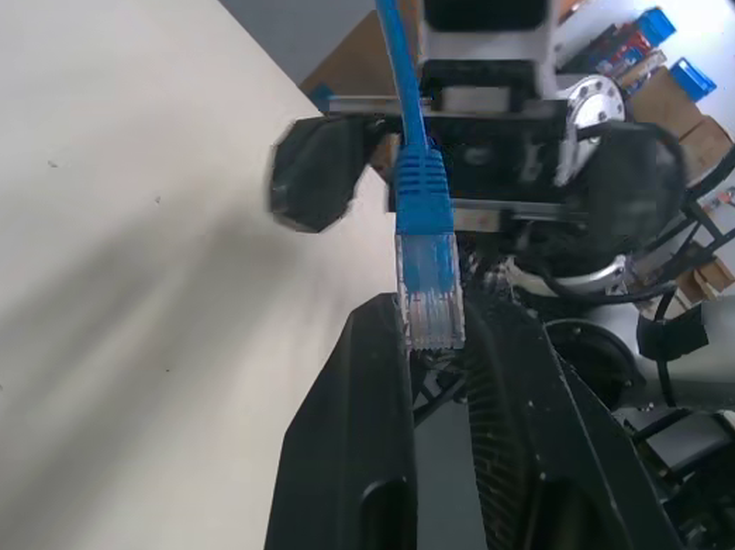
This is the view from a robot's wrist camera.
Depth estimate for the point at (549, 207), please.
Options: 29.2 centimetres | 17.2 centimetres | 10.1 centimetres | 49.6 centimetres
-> 17.2 centimetres
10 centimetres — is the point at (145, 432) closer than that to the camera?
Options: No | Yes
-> No
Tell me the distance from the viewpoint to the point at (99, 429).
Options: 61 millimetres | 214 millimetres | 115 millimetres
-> 214 millimetres
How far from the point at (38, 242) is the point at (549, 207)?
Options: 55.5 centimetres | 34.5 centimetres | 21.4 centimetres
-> 21.4 centimetres
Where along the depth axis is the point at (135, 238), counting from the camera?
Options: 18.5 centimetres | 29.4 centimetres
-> 29.4 centimetres
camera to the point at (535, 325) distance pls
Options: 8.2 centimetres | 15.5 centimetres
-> 8.2 centimetres
